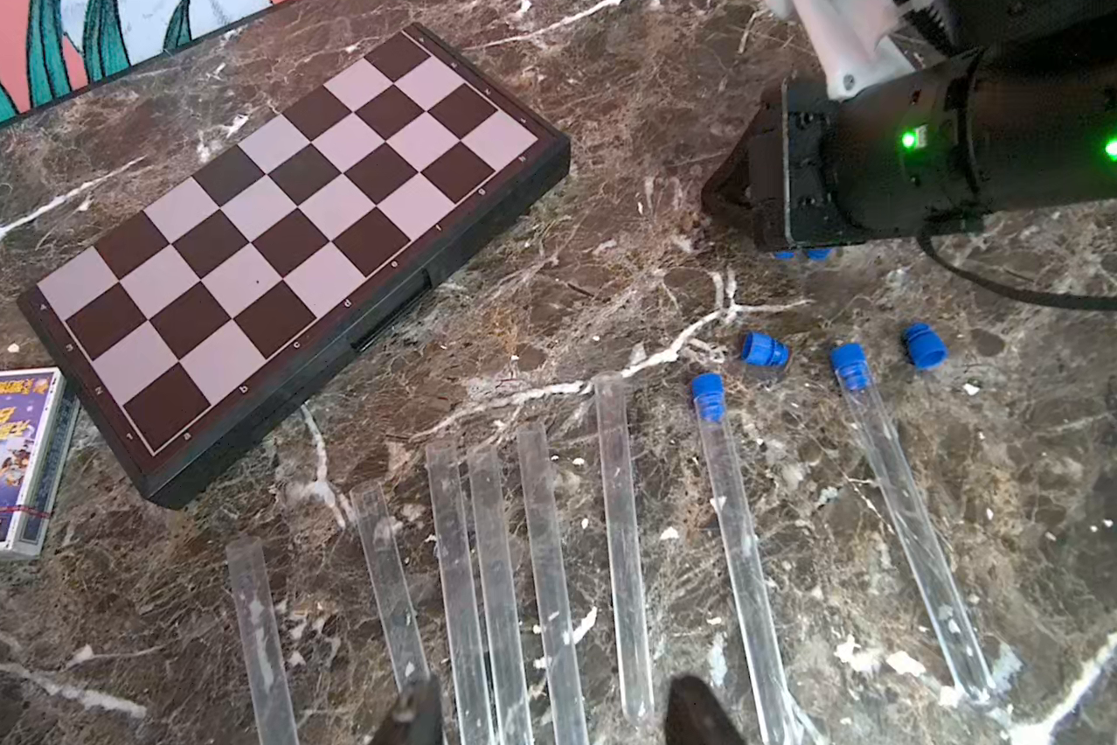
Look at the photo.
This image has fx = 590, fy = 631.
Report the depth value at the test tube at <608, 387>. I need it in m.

0.316 meters

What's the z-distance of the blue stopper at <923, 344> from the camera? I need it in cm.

30.8 centimeters

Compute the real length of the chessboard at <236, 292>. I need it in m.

0.277 meters

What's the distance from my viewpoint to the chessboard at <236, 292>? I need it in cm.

31.0 centimeters

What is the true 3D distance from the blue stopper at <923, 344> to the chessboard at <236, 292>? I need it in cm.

36.2 centimeters

